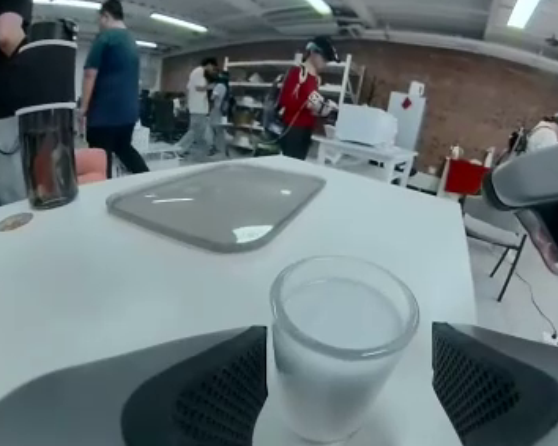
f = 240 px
**If I drew a straight line from the point at [554, 44] to the point at [445, 137], how long would it be (centimeters)? Reply in plain English.**
roughly 212.7 cm

**Which one is closer to the lens, the point at [427, 216] or the point at [416, 118], in this image? Reply in plain English.**
It's the point at [427, 216].

**Could you figure out which of the point at [554, 44] and the tray at [219, 202] is farther away? Reply in plain English.**
The point at [554, 44] is farther.

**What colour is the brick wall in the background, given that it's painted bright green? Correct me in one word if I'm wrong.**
Brown

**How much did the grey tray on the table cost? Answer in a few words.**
Can't tell from the photo

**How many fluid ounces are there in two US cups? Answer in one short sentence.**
Two US cups equal 16 US fluid ounces.

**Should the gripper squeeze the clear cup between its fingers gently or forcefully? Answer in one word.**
Gently

